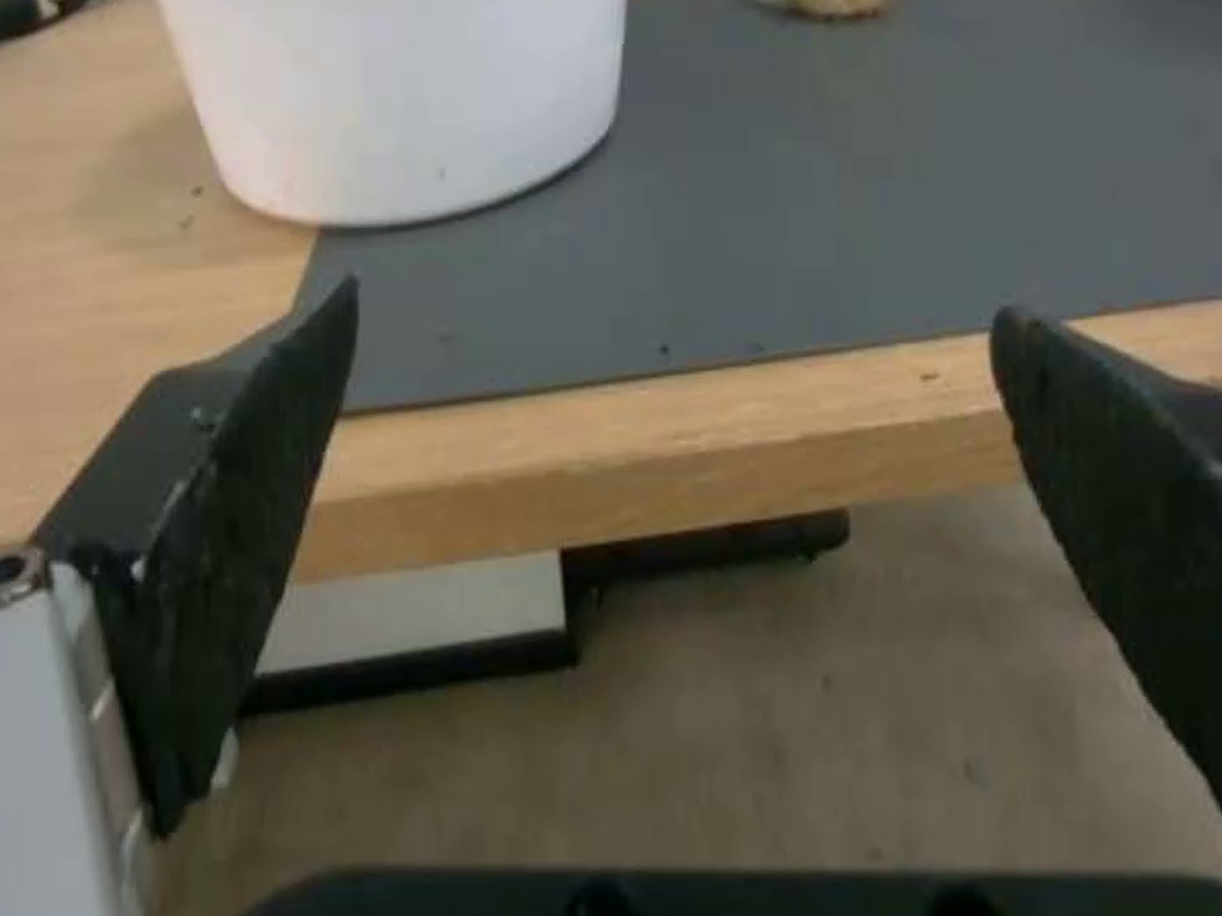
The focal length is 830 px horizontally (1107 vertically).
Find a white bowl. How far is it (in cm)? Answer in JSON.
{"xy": [396, 17], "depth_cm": 29.3}
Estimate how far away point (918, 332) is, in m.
0.27
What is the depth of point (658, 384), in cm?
26.3
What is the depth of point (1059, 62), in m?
0.45
